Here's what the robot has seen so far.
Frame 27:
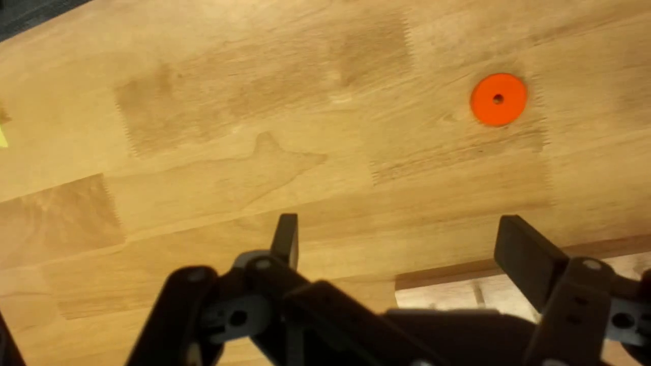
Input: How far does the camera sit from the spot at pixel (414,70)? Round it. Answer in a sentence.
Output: From the lens, the spot at pixel (414,70) is about 29 centimeters away.
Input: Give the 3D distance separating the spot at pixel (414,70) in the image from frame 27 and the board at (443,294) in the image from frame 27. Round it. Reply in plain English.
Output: Straight-line distance, the spot at pixel (414,70) in the image from frame 27 to the board at (443,294) in the image from frame 27: 19 centimeters.
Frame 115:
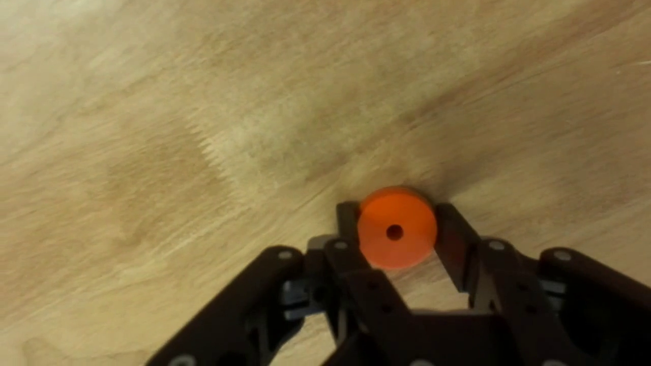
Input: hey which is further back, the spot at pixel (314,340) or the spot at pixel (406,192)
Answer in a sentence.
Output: Depth comparison of the spot at pixel (314,340) and the spot at pixel (406,192): the farther is the spot at pixel (314,340).
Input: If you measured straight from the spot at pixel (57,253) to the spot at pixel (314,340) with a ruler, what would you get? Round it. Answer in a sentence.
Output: Going straight from the spot at pixel (57,253) to the spot at pixel (314,340) covers 13 centimeters.
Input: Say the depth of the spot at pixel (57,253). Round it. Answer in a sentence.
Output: In camera coordinates, the spot at pixel (57,253) has a depth of 18 centimeters.
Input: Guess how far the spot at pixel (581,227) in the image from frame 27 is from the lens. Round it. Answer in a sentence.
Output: The range from the camera to the spot at pixel (581,227) in the image from frame 27 is 29 centimeters.
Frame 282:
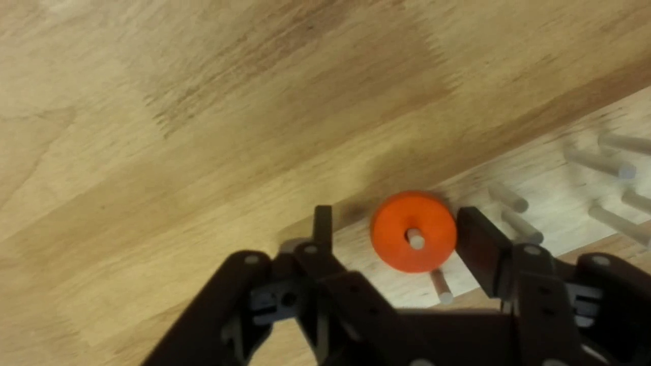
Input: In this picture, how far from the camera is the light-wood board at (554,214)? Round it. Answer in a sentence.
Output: The light-wood board at (554,214) sits 17 centimeters from the camera.
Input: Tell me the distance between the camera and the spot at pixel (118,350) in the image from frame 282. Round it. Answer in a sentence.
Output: The z-distance from the camera to the spot at pixel (118,350) in the image from frame 282 is 22 centimeters.
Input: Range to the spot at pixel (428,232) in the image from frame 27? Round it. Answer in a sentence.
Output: The distance from the camera to the spot at pixel (428,232) in the image from frame 27 is 32 centimeters.
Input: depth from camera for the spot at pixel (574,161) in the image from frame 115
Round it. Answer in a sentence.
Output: From the lens, the spot at pixel (574,161) in the image from frame 115 is about 16 centimeters away.
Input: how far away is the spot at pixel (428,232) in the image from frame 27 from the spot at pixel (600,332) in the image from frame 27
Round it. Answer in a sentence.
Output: A string stretched from the spot at pixel (600,332) in the image from frame 27 to the spot at pixel (428,232) in the image from frame 27 would measure 24 centimeters.
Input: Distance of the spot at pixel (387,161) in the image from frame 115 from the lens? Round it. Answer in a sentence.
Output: The spot at pixel (387,161) in the image from frame 115 is at a depth of 17 centimeters.
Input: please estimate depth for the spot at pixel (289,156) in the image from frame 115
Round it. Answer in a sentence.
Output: The distance between the lens and the spot at pixel (289,156) in the image from frame 115 is 17 centimeters.
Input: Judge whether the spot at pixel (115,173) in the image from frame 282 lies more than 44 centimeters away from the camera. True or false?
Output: false
